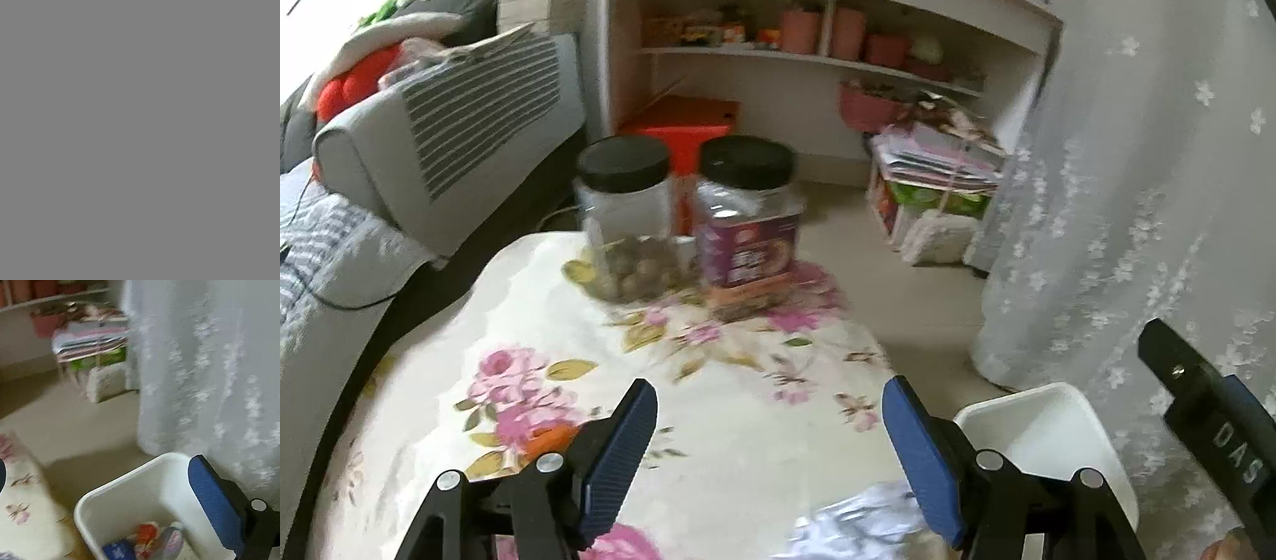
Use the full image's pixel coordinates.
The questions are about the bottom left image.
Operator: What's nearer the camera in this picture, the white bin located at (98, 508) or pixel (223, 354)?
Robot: The white bin located at (98, 508)
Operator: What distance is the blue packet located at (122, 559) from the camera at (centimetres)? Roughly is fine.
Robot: Around 43 centimetres
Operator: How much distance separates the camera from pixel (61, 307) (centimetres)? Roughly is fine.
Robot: Around 98 centimetres
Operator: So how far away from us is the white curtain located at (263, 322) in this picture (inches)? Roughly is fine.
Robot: Around 11 inches
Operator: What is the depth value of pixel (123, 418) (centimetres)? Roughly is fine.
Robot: Around 89 centimetres
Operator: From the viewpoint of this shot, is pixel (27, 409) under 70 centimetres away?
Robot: Nope
